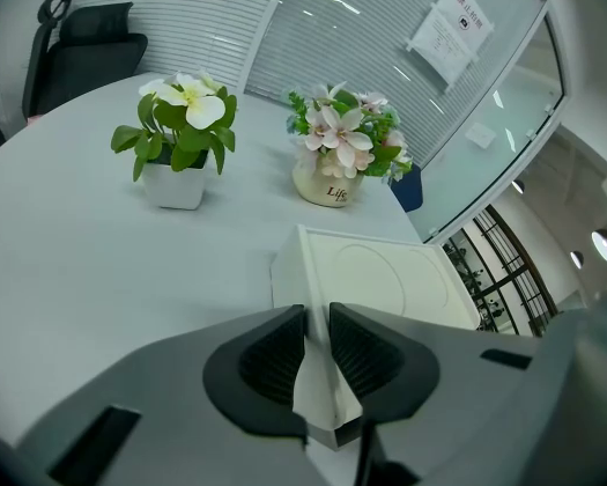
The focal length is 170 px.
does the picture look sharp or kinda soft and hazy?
kinda soft and hazy
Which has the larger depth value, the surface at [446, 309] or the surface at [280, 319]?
Ranking the surface at [446, 309] and the surface at [280, 319] by depth, the farther comes out as the surface at [446, 309].
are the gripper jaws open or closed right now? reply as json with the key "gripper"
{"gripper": "open"}
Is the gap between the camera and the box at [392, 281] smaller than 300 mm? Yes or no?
yes
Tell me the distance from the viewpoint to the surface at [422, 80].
The camera is separated from the surface at [422, 80] by 482 mm.
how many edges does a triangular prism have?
nine
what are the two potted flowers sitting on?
a white table
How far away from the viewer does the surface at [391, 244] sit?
From where the picture was taken, the surface at [391, 244] is about 191 mm away.
